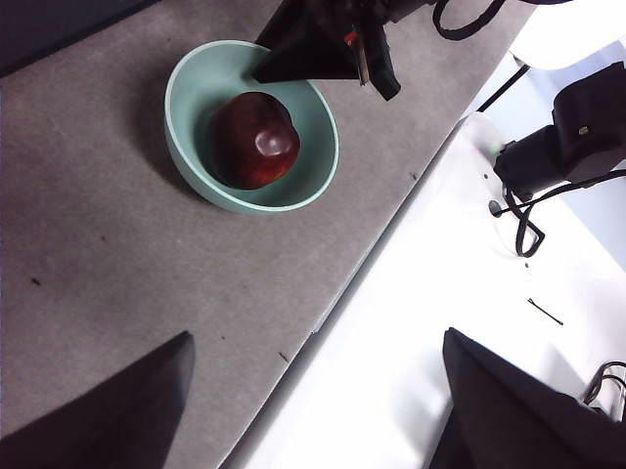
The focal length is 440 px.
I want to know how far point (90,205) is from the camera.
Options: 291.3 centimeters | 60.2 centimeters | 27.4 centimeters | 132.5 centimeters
27.4 centimeters

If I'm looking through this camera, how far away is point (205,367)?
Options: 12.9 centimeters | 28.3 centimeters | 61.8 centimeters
28.3 centimeters

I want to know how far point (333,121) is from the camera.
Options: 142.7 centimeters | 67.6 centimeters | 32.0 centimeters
32.0 centimeters

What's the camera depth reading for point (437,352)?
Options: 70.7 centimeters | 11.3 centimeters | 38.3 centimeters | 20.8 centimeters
38.3 centimeters

